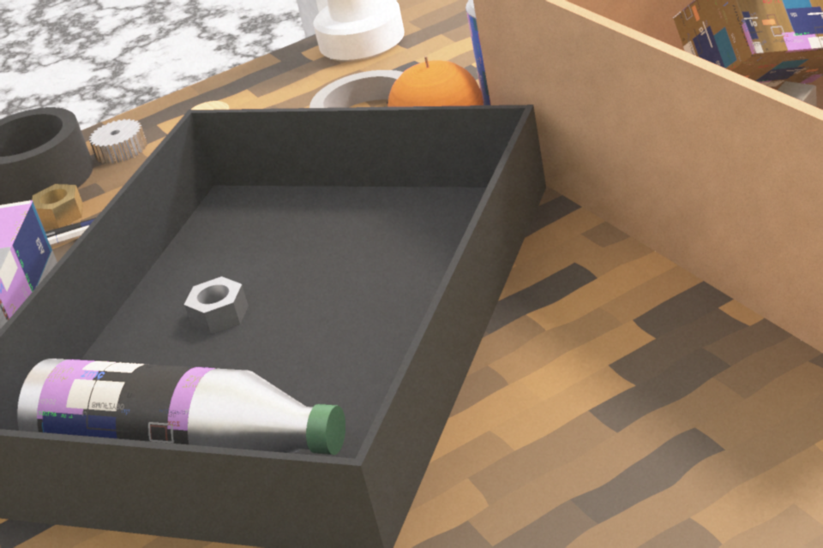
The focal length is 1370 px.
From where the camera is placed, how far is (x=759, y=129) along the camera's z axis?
2.700ft

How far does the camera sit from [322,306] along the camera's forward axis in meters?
1.01

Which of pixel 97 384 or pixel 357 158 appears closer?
pixel 97 384

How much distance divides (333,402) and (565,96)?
286 mm

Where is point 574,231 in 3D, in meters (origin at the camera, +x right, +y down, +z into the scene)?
(0.123, -0.032, 1.031)

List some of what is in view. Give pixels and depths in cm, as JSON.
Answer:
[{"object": "nut", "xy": [58, 205], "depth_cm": 117.4}]

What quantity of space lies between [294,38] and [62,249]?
219.6cm

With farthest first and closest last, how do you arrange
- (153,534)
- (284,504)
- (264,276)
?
(264,276)
(153,534)
(284,504)

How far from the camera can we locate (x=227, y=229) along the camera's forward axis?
1124 millimetres

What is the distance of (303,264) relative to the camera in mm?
1059

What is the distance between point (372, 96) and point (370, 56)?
8.9 cm

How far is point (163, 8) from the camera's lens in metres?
3.60

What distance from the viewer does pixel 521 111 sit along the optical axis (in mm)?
1050

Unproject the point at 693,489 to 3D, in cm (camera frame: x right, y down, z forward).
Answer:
(16.2, 12.4, 79.1)

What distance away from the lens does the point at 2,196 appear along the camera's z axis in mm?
1220

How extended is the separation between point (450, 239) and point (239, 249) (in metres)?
0.17

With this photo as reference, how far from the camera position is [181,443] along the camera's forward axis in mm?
839

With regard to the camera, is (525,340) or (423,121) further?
(423,121)
